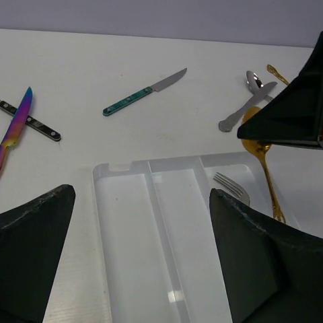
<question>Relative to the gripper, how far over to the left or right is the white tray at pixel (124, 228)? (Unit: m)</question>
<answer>Left 0.029 m.</answer>
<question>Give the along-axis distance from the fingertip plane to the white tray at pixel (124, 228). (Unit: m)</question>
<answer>About 0.071 m.</answer>
